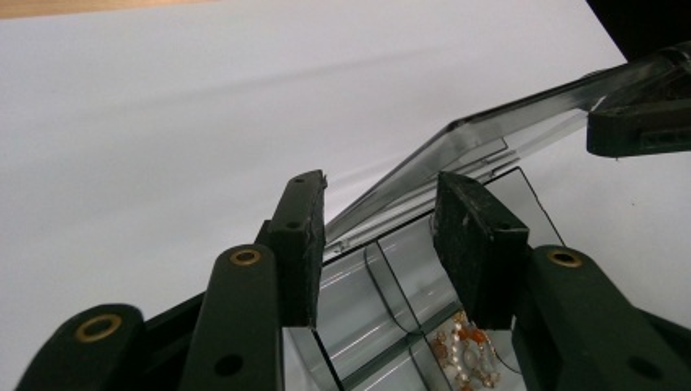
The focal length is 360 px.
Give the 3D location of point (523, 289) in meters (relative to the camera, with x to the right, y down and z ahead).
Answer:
(0.037, 0.020, 0.074)

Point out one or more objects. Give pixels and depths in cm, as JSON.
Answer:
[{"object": "small beaded trinket", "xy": [466, 351], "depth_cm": 22.6}]

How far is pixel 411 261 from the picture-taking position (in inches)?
9.39

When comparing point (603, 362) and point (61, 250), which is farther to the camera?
point (61, 250)

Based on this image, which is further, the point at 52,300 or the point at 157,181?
the point at 157,181

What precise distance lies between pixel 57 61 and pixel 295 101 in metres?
0.138

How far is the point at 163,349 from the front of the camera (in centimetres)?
6.5

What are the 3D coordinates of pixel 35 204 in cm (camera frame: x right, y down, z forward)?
(-15.2, 0.4, 17.1)

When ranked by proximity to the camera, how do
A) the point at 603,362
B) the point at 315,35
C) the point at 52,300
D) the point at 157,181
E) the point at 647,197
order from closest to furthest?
the point at 603,362 < the point at 52,300 < the point at 157,181 < the point at 315,35 < the point at 647,197

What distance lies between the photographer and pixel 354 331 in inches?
8.19

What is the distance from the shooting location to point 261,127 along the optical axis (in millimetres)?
232

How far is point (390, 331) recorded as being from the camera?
21.5 centimetres

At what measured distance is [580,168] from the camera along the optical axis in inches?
13.79

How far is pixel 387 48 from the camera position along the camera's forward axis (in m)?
0.303

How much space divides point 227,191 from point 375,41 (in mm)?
185

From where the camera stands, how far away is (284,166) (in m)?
0.228

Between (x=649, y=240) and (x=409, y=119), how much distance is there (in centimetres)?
28.5

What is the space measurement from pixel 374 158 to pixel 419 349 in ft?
0.428
